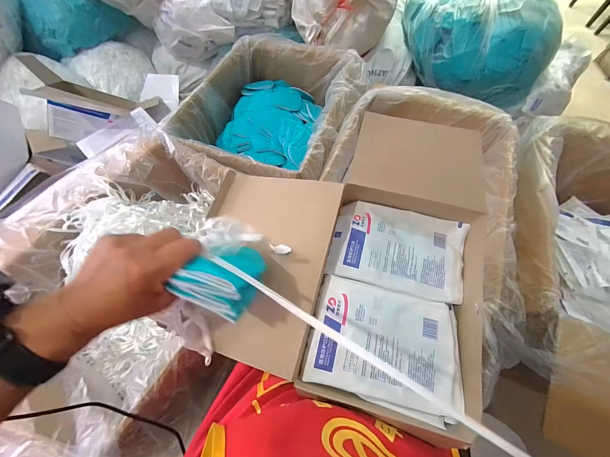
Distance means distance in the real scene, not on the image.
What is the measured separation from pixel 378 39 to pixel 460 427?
55.61 inches

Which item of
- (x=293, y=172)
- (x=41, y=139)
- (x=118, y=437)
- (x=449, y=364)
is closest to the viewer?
(x=449, y=364)

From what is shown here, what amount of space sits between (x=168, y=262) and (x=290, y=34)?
1360 millimetres

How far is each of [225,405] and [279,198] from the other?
1.048ft

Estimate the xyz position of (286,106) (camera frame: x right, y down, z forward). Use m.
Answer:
(-0.068, -0.446, 0.947)

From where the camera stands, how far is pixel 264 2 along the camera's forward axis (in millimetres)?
1116

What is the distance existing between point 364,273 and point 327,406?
0.533 ft

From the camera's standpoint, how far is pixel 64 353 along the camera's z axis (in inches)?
8.84

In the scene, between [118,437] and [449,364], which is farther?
[118,437]

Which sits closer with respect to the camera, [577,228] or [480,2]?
[577,228]

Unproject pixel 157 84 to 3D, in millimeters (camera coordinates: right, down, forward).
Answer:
(-688, -675, 1209)

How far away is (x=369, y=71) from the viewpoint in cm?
123.3

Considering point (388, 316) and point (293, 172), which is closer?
point (388, 316)

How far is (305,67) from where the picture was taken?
98.0cm

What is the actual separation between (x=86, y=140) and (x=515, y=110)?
1876 millimetres

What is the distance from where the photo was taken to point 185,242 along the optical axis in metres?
0.246

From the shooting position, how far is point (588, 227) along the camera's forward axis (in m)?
0.684

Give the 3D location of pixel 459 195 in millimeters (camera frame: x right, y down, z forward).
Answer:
(195, -41, 326)

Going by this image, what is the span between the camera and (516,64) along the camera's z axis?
3.581 ft

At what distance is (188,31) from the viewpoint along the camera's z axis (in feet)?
3.870

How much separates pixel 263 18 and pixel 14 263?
1.239m

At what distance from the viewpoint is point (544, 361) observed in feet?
1.460

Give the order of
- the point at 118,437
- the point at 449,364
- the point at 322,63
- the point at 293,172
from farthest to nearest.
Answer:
1. the point at 322,63
2. the point at 293,172
3. the point at 118,437
4. the point at 449,364
